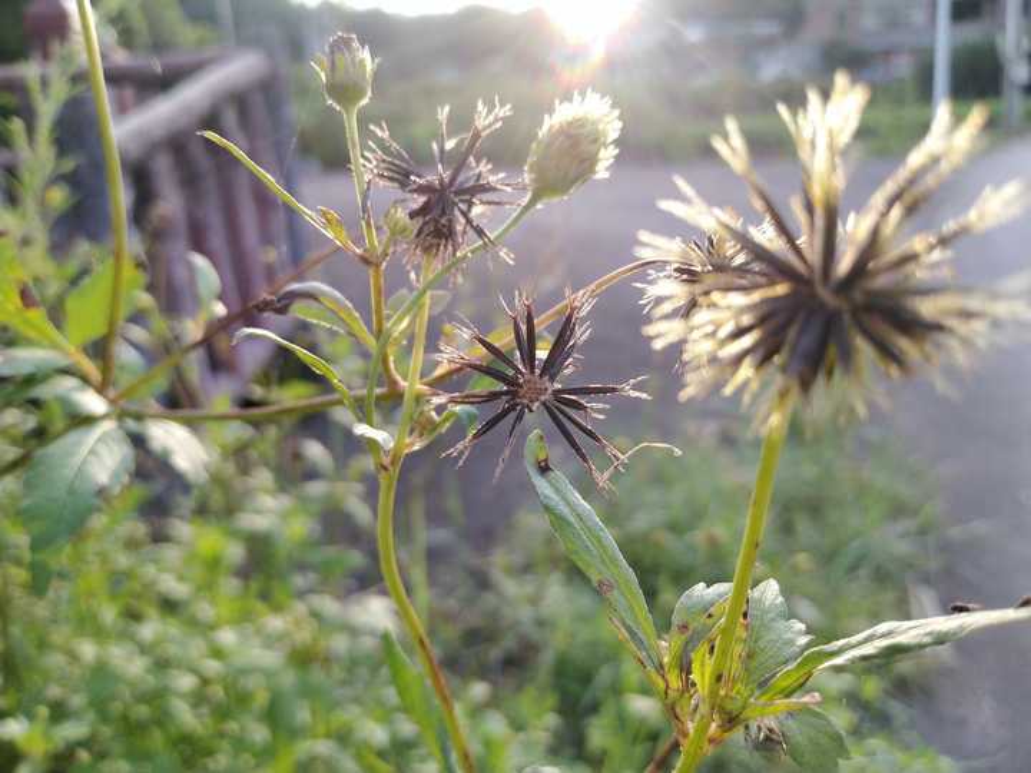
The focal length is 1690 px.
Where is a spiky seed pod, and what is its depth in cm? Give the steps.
Location: (832, 265)
Endpoints: (683, 351), (1018, 185)
Size in pixels = √((1018 − 683)² + (351 − 185)²) = 374 px
Physical size ≈ 3.0 cm
Distance = focal length × physical size / size in pixels = 1690 × 3.0 / 374 = 13.6 cm
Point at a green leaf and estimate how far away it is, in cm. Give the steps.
Location: (593, 551)
Endpoints: (527, 440), (659, 672)
Size in pixels = √((659 − 527)² + (672 − 440)²) = 267 px
Physical size ≈ 2.7 cm
Distance = focal length × physical size / size in pixels = 1690 × 2.7 / 267 = 17.1 cm
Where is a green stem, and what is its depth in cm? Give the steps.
Location: (370, 239)
Endpoints: (350, 108), (393, 382)
Size in pixels = √((393 − 350)² + (382 − 108)²) = 277 px
Physical size ≈ 2.8 cm
Distance = focal length × physical size / size in pixels = 1690 × 2.8 / 277 = 17.1 cm
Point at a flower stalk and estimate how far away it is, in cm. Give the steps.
Location: (739, 579)
Endpoints: (690, 770), (788, 390)
Size in pixels = √((788 − 690)² + (770 − 390)²) = 392 px
Physical size ≈ 3.3 cm
Distance = focal length × physical size / size in pixels = 1690 × 3.3 / 392 = 14.2 cm
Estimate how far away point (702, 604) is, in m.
0.174
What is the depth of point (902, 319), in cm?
13.4
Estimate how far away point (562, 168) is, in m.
0.164
